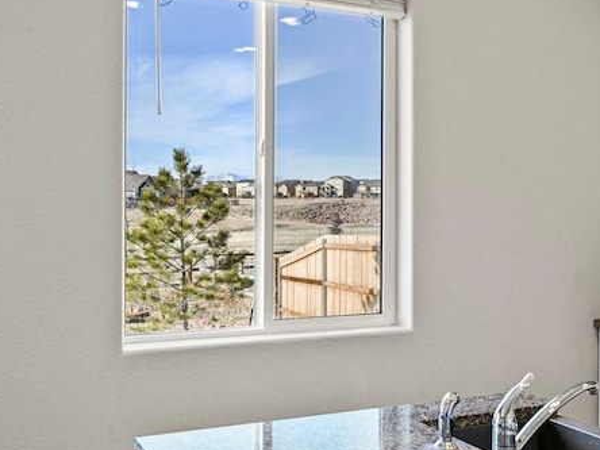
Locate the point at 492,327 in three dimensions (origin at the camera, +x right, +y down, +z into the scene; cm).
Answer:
(81, 43, 314)

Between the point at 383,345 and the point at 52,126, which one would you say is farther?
the point at 383,345

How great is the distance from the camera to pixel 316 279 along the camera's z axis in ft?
9.62

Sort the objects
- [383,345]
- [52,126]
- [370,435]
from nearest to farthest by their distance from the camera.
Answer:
[370,435] → [52,126] → [383,345]

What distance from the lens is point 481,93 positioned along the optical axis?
3.10 m

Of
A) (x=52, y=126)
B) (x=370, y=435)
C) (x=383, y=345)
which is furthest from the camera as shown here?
(x=383, y=345)

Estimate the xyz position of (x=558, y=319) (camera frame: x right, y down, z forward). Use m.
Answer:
(1.14, 0.42, 3.30)

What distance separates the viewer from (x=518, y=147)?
319 cm

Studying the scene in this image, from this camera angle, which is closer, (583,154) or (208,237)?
(208,237)

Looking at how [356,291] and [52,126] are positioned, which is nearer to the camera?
[52,126]

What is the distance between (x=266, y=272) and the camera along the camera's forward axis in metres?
2.82

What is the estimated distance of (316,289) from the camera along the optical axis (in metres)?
2.92

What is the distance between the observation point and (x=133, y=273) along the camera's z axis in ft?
8.61

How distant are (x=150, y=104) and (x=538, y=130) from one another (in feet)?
5.52

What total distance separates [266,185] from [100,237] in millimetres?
677

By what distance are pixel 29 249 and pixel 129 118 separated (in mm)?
595

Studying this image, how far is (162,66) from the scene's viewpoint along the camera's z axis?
2.67 m

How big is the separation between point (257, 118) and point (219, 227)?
442 millimetres

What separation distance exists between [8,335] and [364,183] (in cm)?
146

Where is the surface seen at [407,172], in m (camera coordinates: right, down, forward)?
(0.43, -0.21, 2.98)

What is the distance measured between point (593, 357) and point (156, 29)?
2384mm

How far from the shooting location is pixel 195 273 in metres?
2.73

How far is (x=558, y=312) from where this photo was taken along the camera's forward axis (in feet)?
10.8
